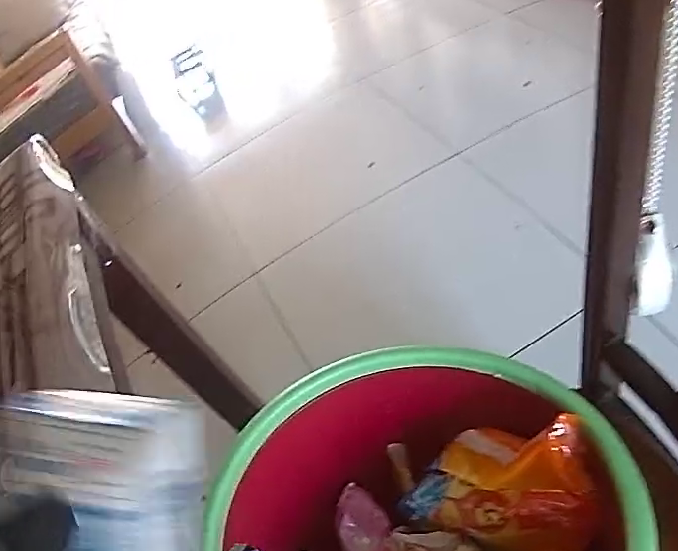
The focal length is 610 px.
Between the spot at <384, 50> and the spot at <511, 292>, the one that comes first in depth is the spot at <511, 292>.
The image puts the spot at <542, 302> at a depth of 45.4 inches.
The distance between the lens and the spot at <112, 294> is 30.5 inches.
The real-world distance between the spot at <542, 302> and the spot at <35, 291> is approximately 37.8 inches.
